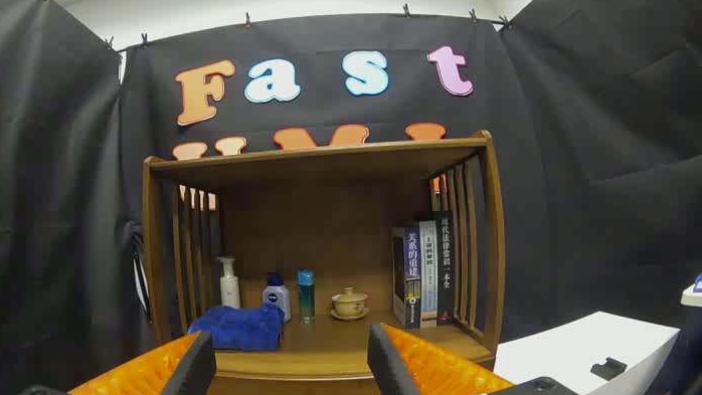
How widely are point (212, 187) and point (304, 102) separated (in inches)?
32.05

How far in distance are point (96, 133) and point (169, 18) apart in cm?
158.9

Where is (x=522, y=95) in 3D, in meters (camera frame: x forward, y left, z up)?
(1.515, -0.973, 0.613)

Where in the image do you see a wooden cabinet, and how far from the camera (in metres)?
[335,267], 0.848 metres

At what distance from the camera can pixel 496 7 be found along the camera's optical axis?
7.500 ft

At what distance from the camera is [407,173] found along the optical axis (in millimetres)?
743

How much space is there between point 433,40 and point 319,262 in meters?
1.482

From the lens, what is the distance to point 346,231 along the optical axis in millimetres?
865

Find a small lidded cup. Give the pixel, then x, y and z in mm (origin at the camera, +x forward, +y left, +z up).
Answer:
[349, 305], at (765, -5, -305)

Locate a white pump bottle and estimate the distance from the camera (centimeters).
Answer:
(229, 281), 74.6 centimeters

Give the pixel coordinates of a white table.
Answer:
(591, 359)

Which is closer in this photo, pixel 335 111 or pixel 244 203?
pixel 244 203

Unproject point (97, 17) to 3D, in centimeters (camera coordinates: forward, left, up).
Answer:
(178.9, 221.8, 192.9)

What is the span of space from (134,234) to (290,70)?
1.121m

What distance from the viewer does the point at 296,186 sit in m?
0.828

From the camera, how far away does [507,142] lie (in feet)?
4.722

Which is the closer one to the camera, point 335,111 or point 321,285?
point 321,285

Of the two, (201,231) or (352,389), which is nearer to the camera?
(352,389)

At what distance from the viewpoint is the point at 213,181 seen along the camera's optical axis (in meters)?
0.639

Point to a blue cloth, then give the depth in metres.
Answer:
(240, 327), 0.581 metres

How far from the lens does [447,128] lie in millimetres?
1425

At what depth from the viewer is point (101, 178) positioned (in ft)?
3.408

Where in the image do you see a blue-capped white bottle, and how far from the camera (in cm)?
(275, 295), 76.8 cm
